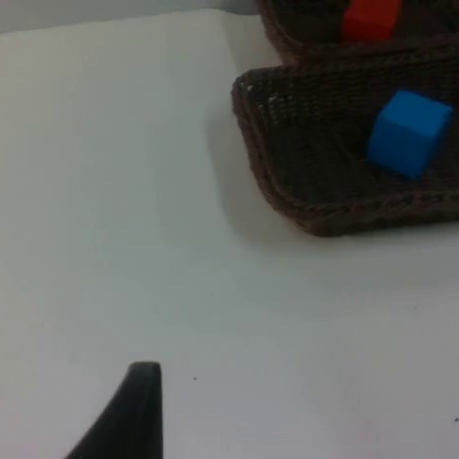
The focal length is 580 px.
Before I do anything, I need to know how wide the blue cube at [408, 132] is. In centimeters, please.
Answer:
5.6
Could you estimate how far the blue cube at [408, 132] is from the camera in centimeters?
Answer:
50.0
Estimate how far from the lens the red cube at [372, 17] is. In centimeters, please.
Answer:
60.1
